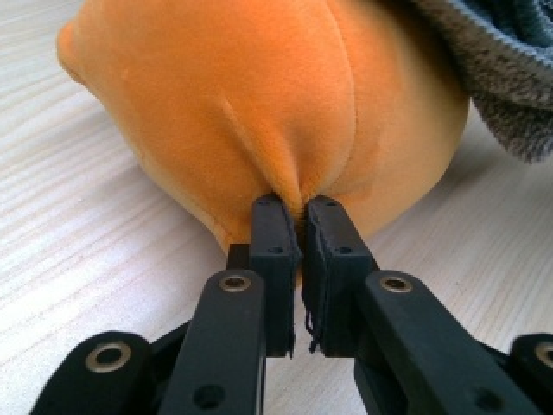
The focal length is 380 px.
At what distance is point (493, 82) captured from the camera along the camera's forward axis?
0.127 metres

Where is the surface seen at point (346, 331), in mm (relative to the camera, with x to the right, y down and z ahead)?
(15, 26, 79)

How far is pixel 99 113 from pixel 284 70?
12.5 cm

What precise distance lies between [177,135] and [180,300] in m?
0.066

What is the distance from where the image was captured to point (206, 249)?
0.147 meters

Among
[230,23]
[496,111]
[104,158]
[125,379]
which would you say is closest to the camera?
[125,379]

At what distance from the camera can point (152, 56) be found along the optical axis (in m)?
0.086

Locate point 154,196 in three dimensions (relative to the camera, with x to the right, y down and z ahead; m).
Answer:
(-0.052, -0.005, 0.158)

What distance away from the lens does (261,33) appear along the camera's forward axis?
8.5 cm

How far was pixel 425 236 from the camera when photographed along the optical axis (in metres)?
0.168

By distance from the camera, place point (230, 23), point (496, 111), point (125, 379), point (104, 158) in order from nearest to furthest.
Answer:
point (125, 379) < point (230, 23) < point (496, 111) < point (104, 158)

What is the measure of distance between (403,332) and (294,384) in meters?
0.076

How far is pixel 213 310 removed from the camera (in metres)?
0.063

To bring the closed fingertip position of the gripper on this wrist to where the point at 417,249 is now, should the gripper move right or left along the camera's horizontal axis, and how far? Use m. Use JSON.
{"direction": "right", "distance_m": 0.055}

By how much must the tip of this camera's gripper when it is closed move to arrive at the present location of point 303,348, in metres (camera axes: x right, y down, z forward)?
(0.004, 0.041, 0.015)

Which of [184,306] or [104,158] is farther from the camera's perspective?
[104,158]

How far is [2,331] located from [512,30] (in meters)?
0.189

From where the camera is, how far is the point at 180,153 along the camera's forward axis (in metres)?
0.095

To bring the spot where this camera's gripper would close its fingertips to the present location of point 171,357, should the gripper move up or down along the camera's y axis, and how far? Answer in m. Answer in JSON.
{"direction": "down", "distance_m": 0.019}

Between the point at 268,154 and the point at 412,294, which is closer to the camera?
the point at 412,294

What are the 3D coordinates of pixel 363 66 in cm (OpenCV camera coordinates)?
(2.4, -4.0, 10.6)

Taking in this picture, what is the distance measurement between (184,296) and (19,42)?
185mm

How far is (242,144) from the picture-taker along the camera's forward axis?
90 mm

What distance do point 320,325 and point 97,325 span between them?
0.083 metres

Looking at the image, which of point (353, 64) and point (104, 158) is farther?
point (104, 158)

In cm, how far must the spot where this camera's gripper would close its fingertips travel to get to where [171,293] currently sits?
5.3

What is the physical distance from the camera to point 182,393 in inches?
1.88
